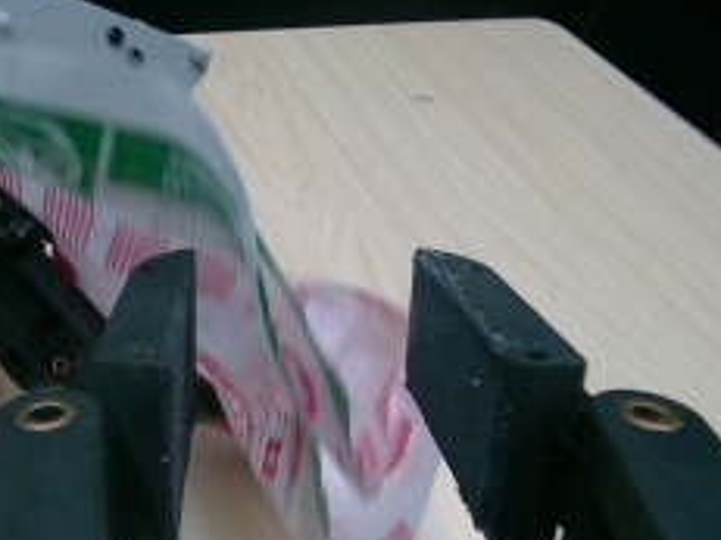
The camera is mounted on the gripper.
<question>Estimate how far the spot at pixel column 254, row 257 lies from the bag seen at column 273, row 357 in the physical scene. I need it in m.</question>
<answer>0.029</answer>
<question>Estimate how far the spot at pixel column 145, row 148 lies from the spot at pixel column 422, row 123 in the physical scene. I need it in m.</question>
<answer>0.358</answer>
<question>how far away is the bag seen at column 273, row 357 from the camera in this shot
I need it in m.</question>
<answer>0.176</answer>
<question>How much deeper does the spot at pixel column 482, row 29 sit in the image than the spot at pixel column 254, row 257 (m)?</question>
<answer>0.457</answer>
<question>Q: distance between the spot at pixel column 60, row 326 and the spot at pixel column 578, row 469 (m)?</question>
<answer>0.151</answer>
